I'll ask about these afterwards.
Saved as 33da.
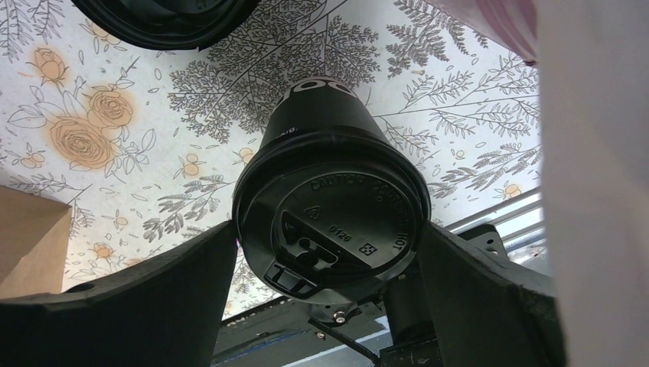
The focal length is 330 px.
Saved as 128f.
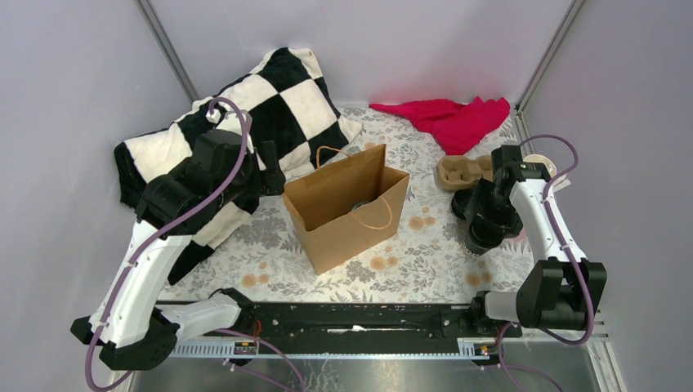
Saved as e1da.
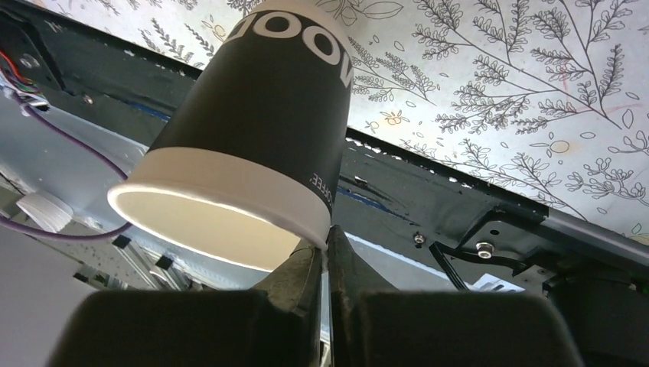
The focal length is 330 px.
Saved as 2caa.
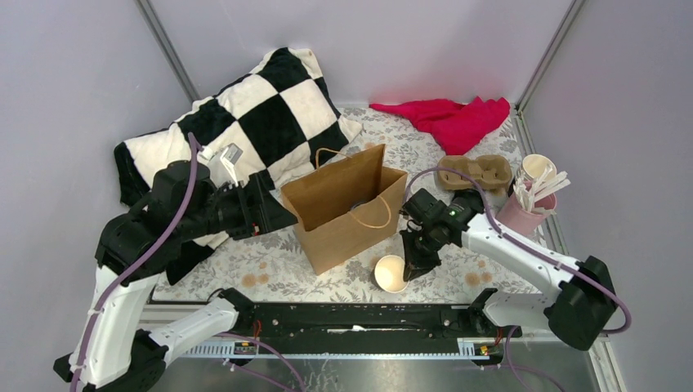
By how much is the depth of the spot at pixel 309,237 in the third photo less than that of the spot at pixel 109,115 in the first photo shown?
12.4cm
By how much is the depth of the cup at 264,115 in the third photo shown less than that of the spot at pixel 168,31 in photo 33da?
4.3cm
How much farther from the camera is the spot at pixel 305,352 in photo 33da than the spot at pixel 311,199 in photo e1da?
32.6cm
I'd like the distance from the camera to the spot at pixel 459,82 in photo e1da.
18.0cm
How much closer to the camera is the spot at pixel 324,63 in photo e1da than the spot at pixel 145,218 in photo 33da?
14.8cm
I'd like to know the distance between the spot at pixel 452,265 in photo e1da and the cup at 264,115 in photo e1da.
24.7cm
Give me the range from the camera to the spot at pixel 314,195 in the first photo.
12.8cm
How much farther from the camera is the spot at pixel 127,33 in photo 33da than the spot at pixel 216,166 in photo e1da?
5.5cm
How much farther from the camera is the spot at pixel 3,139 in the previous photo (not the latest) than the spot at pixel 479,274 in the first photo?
45.9cm
